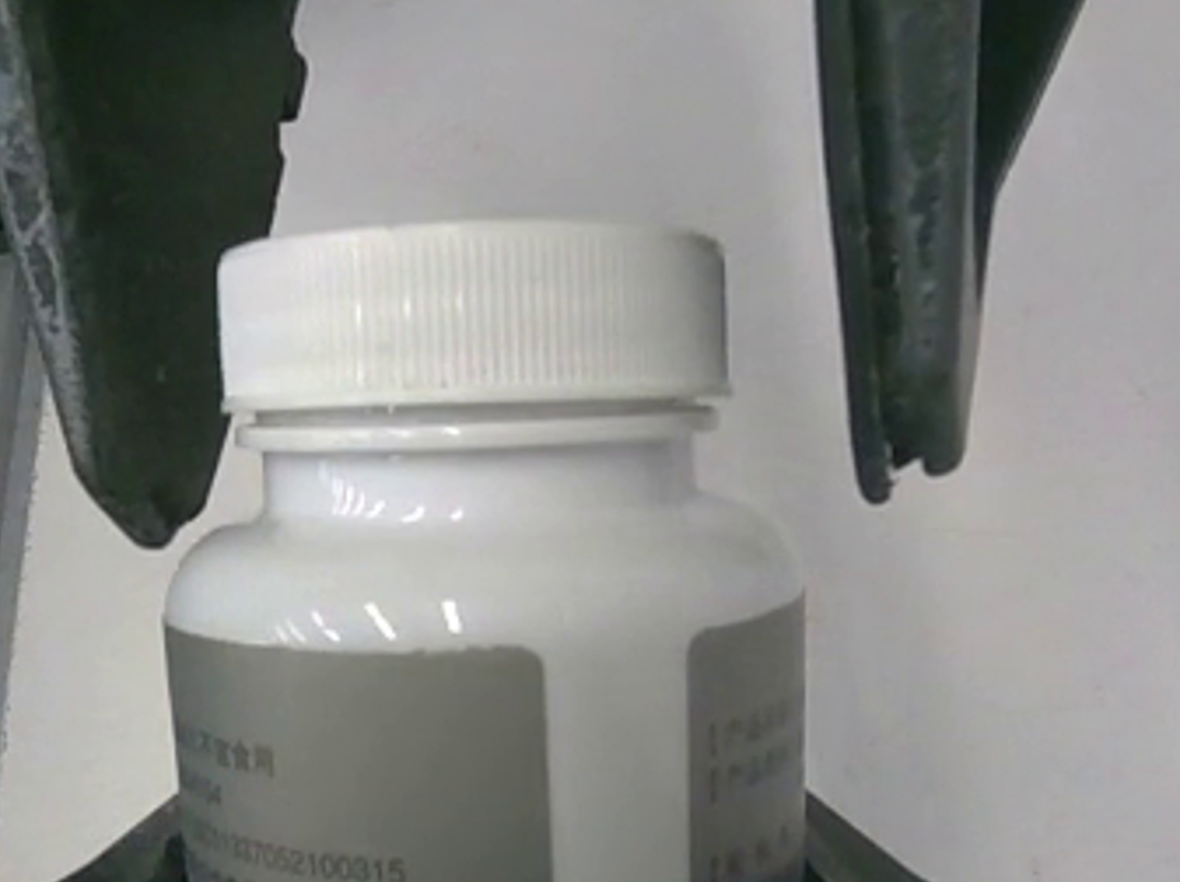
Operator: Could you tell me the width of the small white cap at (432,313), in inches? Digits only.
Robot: 0.4
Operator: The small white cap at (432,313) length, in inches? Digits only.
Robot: 1.4
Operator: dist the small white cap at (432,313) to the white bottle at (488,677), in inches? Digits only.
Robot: 1.0
